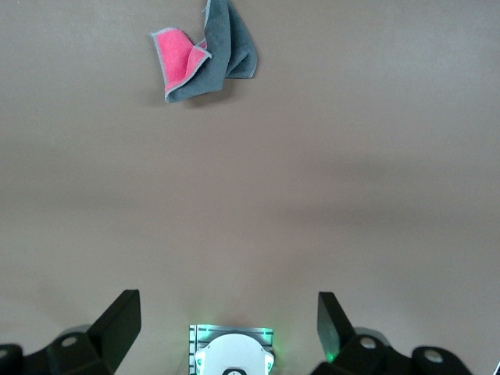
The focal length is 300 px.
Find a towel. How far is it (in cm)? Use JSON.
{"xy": [195, 69], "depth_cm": 43.5}
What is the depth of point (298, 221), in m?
0.609
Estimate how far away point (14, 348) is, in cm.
10.7
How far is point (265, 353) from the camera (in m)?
0.708
